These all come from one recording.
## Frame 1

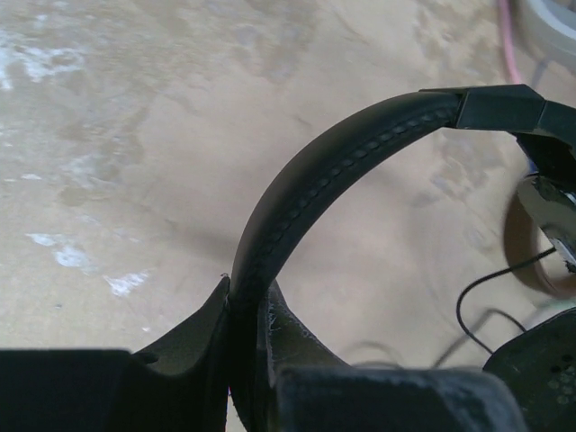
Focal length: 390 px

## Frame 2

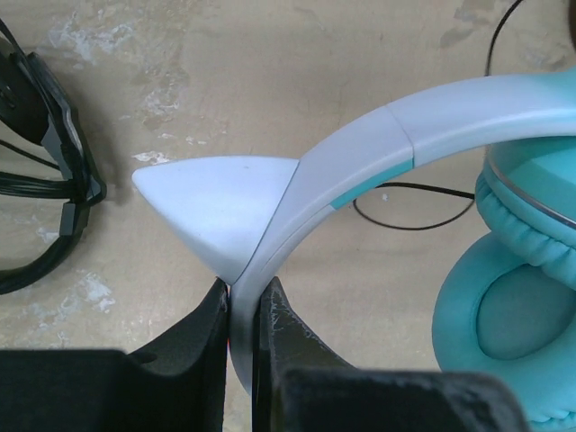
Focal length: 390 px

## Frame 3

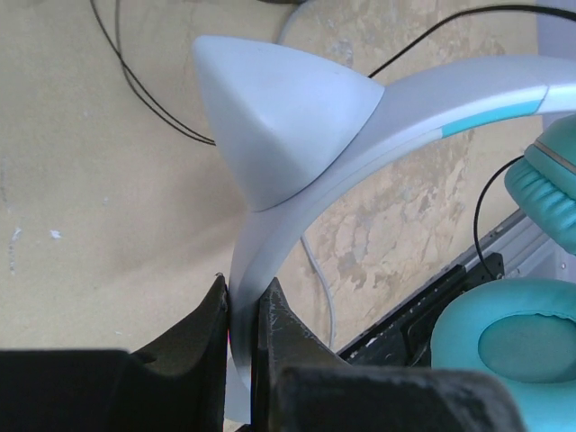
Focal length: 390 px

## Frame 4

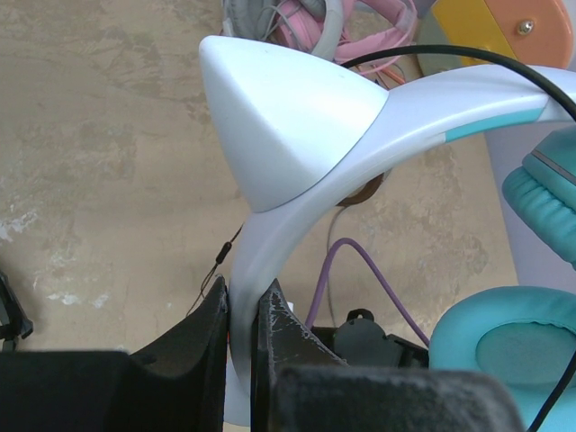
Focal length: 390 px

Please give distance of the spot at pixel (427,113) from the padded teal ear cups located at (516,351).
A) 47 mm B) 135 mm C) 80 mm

B

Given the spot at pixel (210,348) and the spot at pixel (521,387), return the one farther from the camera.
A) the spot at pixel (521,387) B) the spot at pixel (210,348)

A

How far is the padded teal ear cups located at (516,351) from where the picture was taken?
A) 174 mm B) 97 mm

A

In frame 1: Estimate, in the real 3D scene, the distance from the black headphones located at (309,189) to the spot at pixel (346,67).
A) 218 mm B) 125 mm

A

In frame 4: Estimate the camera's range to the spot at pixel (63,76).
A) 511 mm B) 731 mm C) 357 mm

A

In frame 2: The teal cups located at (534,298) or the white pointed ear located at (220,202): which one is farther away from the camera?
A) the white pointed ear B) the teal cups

B

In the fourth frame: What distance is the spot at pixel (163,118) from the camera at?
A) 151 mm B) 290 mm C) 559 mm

C

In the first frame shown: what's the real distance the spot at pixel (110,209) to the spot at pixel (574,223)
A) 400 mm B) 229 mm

B

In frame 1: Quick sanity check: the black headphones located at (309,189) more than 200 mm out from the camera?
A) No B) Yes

A

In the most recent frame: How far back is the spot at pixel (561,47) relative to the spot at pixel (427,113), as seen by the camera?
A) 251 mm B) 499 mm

B

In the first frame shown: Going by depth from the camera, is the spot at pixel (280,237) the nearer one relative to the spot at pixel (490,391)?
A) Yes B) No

B

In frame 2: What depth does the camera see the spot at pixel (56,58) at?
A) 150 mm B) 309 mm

B

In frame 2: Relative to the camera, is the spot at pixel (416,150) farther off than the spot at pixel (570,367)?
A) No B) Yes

A

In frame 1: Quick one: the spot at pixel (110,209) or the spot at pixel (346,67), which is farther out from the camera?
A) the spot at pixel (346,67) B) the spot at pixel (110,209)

A

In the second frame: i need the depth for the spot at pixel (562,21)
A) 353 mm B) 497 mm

A

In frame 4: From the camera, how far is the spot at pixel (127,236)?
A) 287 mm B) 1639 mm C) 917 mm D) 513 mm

D

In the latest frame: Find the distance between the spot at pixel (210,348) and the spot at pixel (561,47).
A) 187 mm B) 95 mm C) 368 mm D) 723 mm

D

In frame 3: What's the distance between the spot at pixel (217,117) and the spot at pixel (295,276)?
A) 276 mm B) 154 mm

A

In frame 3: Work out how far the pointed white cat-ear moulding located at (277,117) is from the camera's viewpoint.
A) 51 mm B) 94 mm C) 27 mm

B

